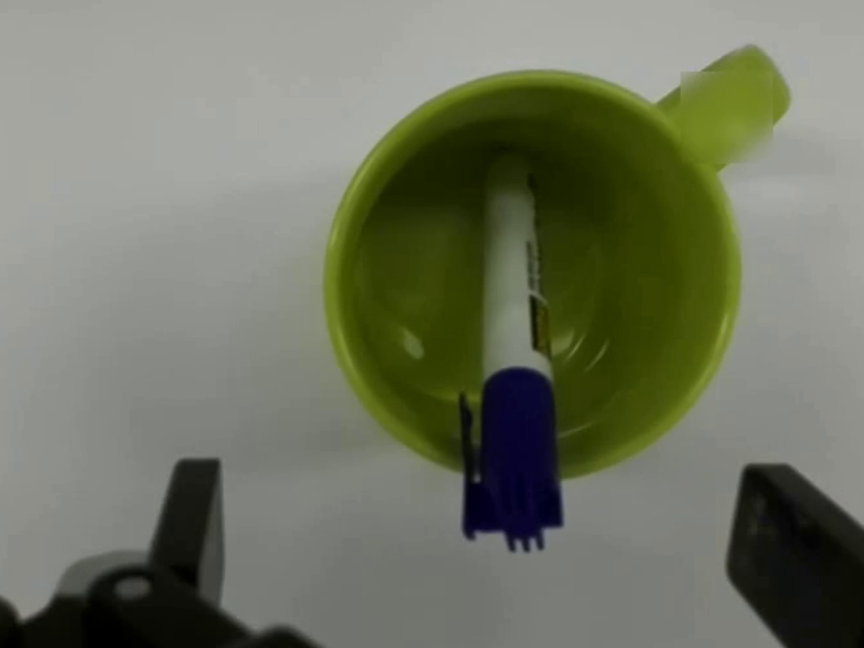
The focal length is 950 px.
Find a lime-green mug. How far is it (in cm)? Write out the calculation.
Position in the image: (626, 155)
Opposite edges: (542, 72), (587, 473)
Size in the image = √((587 − 542)² + (473 − 72)²) = 404 px
Real size ≈ 8.6 cm
Distance = focal length × real size ÷ size in the image = 950 × 8.6 ÷ 404 = 20.2 cm
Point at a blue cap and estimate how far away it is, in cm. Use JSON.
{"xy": [510, 504], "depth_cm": 18.6}
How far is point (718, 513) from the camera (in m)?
0.300
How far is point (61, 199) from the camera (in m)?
0.298
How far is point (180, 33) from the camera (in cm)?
29.0
